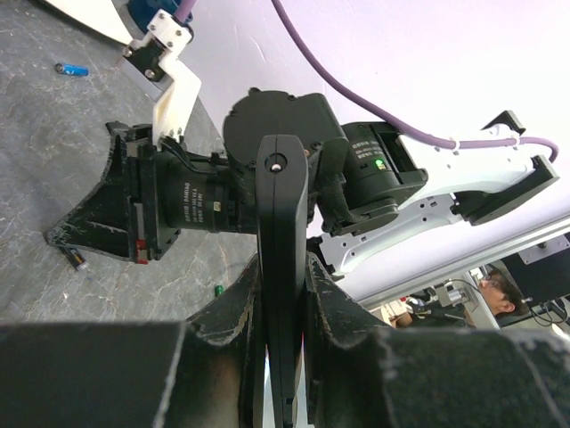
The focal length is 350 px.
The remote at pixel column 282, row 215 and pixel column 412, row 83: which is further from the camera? pixel column 412, row 83
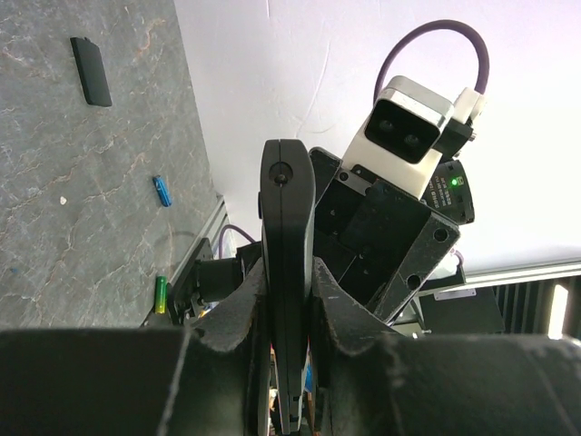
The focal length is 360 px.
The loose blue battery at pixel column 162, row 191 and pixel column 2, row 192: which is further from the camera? loose blue battery at pixel column 162, row 191
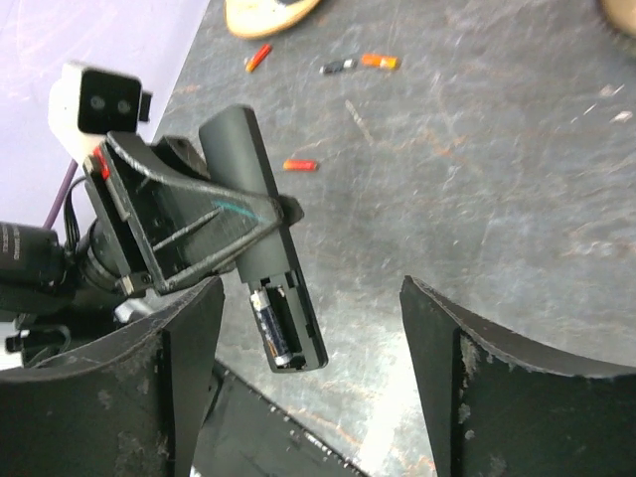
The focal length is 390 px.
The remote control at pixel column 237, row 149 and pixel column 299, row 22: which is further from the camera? pixel column 299, row 22
